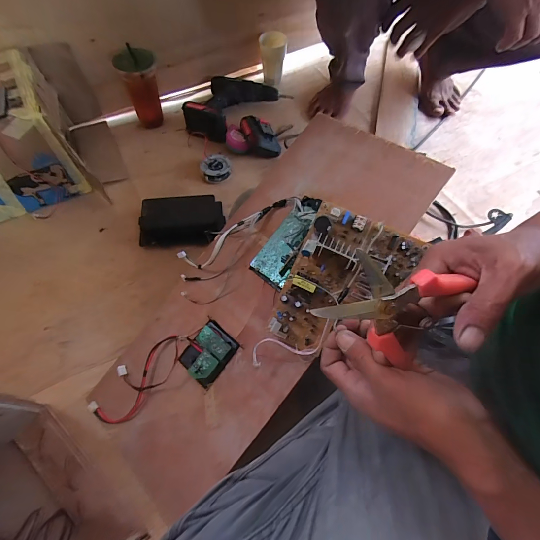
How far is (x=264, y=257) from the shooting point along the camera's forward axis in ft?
1.592

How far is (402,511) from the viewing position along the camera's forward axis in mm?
298

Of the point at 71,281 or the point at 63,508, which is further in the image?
the point at 71,281

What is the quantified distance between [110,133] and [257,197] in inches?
20.16

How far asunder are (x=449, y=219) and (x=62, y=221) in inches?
32.67

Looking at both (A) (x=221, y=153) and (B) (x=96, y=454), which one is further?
(A) (x=221, y=153)

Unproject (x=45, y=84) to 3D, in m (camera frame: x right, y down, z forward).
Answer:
(-0.469, -0.386, 0.664)

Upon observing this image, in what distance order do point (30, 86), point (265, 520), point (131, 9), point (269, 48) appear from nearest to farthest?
1. point (265, 520)
2. point (30, 86)
3. point (131, 9)
4. point (269, 48)

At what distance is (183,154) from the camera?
764 mm

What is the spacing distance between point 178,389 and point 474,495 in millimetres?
370

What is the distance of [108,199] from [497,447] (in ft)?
2.420

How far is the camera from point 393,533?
286 mm

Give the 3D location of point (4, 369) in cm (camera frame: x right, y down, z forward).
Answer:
(-44.3, 16.7, 53.2)

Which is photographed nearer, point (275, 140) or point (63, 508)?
point (63, 508)

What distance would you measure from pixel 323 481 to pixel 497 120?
0.961 metres

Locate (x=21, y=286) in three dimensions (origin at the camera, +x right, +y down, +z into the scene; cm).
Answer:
(-47.6, 3.3, 61.1)

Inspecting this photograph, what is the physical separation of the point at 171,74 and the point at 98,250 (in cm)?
48.4

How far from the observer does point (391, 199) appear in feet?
1.553

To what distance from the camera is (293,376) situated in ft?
1.399

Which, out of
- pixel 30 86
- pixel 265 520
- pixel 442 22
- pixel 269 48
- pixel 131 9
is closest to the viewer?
pixel 265 520

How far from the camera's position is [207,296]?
504 mm

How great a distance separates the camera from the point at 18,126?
54.6cm

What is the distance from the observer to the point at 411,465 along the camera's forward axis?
32.3cm
